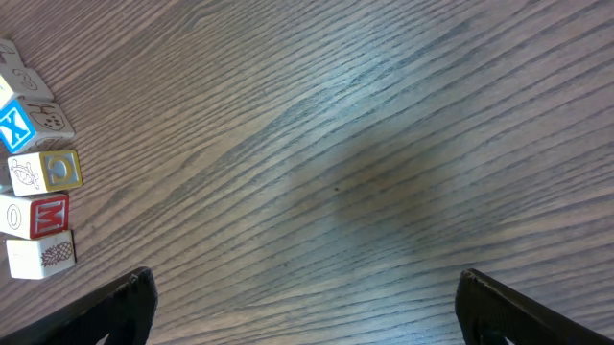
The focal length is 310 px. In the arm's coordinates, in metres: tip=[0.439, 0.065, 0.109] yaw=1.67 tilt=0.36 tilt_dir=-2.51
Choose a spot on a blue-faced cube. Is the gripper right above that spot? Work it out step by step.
Blue-faced cube: pixel (36, 129)
Where the gripper would land: (338, 203)
Offset right in the image ≈ -0.212 m
Offset up in the image ≈ 0.049 m
Image right, in the arm's axes = (cos(yaw), sin(yaw)) = (cos(1.67), sin(1.67)) = (-0.099, 0.995)
Image up, in the arm's axes = (-sin(yaw), cos(yaw)) = (-0.995, -0.099)
Move = offset right × image right + offset up × image up = -0.212 × (-0.099, 0.995) + 0.049 × (-0.995, -0.099) = (-0.028, -0.216) m
Goal = tip + move = (0.439, 0.065) + (-0.028, -0.216) = (0.411, -0.151) m
Length of the move = √((-0.028)² + (-0.216)²) = 0.218 m
Lined up (within 0.02 m)? 0.218 ≥ 0.02, so no
